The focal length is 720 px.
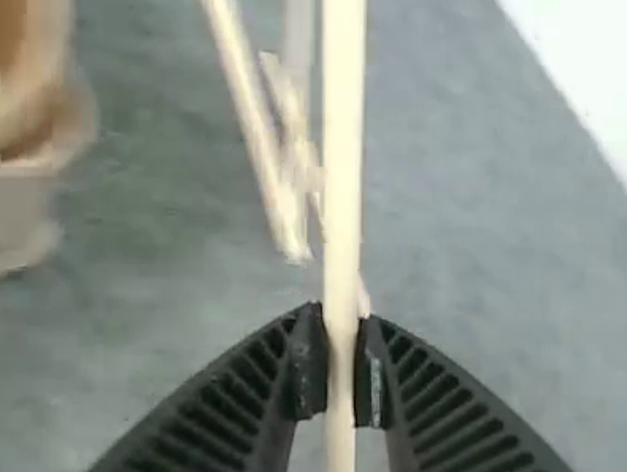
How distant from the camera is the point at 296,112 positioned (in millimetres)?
424

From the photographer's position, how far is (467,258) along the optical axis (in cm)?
43.1

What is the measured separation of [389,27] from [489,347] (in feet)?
0.687

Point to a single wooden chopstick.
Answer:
(343,75)

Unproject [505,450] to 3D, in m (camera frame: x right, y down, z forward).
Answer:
(0.027, 0.030, 0.101)

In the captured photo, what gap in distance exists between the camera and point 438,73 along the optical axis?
0.463 meters

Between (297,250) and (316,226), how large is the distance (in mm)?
19

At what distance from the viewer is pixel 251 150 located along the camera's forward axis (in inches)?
15.70

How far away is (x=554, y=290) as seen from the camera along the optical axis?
0.452 meters

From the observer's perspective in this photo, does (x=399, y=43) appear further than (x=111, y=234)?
Yes

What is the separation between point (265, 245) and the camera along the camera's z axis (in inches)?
15.18

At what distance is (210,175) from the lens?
1.258 ft

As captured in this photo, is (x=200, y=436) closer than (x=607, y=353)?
Yes

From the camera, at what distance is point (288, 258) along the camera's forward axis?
38.9cm

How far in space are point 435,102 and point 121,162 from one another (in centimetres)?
20.0

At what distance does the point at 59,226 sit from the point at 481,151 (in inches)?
10.12

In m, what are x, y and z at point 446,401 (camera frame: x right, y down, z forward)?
(0.020, 0.025, 0.109)

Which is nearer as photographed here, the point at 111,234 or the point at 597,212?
the point at 111,234
